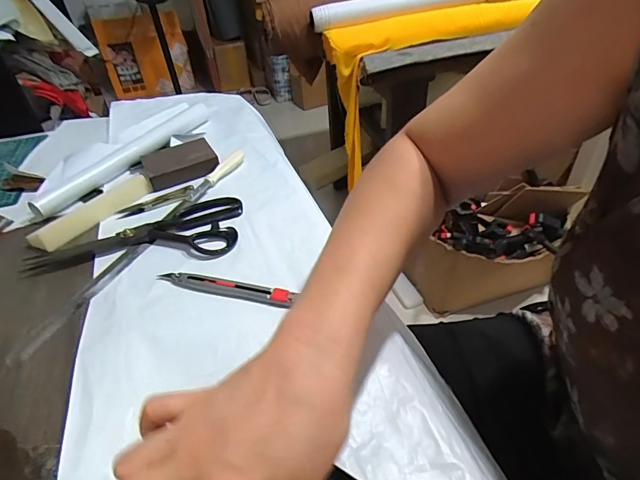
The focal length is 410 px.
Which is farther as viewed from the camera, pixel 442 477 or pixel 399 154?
pixel 399 154

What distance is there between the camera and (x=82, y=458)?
29.4 cm

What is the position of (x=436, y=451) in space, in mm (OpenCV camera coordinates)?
(84, 152, 296)

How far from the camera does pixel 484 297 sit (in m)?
1.236

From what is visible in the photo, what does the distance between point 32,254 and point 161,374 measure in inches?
10.60

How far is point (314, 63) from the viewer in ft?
3.376

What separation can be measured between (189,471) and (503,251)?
1.053 m

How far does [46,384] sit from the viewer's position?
35.7 cm

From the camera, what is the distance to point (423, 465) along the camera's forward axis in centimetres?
28.9

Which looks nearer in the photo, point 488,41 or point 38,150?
point 38,150

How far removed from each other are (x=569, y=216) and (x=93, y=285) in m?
1.182

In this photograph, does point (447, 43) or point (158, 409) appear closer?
point (158, 409)

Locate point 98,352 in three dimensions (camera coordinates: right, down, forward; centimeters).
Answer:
(-19.1, 9.7, 35.7)

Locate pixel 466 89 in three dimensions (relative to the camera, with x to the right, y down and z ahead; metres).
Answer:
(0.111, -0.114, 0.314)

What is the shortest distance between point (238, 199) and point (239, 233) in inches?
2.54

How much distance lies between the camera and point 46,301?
1.416ft

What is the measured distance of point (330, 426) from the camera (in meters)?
0.217

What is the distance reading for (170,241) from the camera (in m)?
0.482

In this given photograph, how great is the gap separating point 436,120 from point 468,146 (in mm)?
48

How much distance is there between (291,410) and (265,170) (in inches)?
16.80

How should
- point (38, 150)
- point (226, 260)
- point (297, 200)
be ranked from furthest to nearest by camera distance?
point (38, 150)
point (297, 200)
point (226, 260)

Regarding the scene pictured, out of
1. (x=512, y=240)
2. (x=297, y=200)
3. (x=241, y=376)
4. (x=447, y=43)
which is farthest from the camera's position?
(x=512, y=240)

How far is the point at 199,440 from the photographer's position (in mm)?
221
